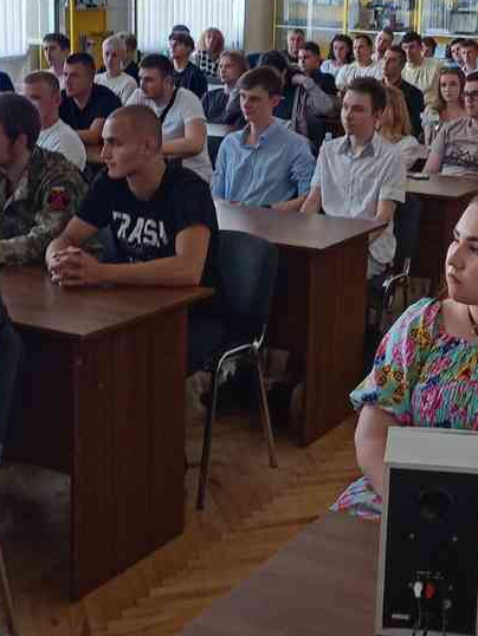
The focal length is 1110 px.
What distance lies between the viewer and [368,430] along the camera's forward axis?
1.98 m

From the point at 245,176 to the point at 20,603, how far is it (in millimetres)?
2548

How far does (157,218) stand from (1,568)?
1.19 metres

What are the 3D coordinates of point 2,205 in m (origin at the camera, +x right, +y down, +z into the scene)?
(-0.78, -0.38, 3.80)

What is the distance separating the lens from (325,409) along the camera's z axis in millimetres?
4390

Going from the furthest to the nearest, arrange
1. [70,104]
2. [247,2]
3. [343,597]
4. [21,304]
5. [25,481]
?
[247,2]
[70,104]
[25,481]
[21,304]
[343,597]

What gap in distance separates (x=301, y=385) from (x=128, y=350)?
1.27 metres

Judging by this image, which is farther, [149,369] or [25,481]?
[25,481]

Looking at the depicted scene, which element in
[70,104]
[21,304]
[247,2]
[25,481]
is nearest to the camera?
[21,304]

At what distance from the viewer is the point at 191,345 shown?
3.76 metres

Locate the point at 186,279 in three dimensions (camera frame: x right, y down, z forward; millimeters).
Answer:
(-155, -119, 3382)

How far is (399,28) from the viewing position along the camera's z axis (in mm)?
11600

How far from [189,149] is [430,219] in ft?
4.37

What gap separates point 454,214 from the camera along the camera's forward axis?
550 centimetres

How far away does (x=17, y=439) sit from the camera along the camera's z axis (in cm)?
336

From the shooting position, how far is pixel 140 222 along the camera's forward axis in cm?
360

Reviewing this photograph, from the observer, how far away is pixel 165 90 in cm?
614

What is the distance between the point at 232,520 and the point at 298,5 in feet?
31.6

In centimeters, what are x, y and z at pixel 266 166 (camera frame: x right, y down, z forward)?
(13, -71, 515)

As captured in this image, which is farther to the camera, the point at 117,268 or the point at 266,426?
the point at 266,426

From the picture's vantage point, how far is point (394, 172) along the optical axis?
4870mm

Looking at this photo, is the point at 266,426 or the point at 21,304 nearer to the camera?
the point at 21,304

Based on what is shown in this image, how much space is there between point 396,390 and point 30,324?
1290 mm
